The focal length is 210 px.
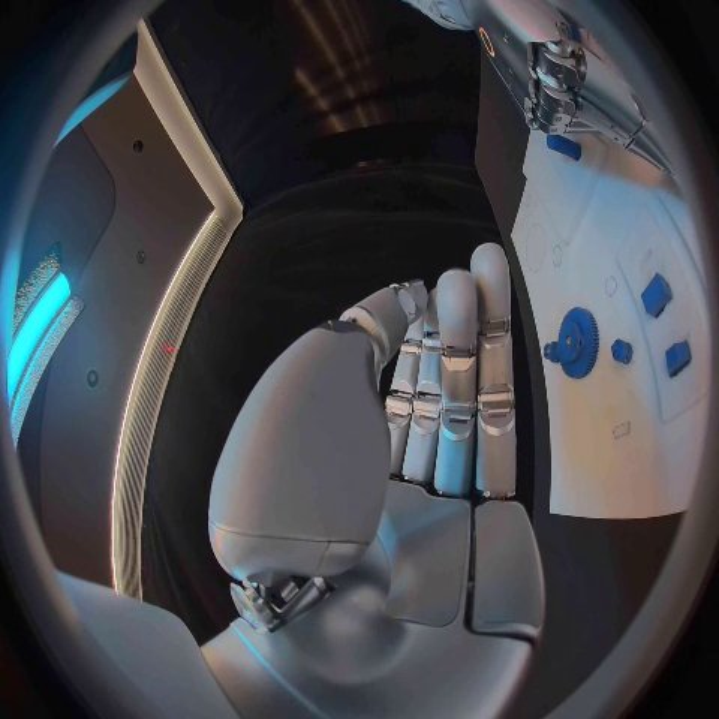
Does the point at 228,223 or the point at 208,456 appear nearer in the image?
the point at 208,456

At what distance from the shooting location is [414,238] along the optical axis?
0.675m

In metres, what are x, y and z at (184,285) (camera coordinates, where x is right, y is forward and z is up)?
(-1.220, 1.035, 0.417)

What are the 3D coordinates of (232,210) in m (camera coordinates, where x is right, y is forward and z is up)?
(-1.034, 1.249, 0.965)

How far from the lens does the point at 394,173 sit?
2.828ft

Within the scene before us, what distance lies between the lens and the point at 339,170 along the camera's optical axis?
103.8cm

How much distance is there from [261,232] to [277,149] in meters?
0.537

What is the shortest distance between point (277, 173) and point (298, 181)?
18.8cm

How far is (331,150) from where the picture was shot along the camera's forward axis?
0.969 meters

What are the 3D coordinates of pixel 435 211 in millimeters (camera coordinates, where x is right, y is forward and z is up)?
(291, 693, 477)

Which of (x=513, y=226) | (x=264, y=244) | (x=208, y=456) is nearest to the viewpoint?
(x=513, y=226)

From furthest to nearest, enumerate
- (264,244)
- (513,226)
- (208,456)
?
(264,244), (208,456), (513,226)

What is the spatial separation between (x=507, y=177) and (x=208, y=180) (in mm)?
1958

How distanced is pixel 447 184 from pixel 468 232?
286 mm

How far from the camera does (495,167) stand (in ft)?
1.173

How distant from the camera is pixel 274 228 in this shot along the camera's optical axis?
1.016 m

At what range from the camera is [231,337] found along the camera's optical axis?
809 mm

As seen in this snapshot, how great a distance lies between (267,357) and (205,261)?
1.050 metres

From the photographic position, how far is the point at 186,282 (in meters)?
1.042

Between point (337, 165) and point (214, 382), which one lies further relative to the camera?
point (337, 165)

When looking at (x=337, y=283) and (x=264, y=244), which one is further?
(x=264, y=244)

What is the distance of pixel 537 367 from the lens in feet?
0.788

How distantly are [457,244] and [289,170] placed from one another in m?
1.208
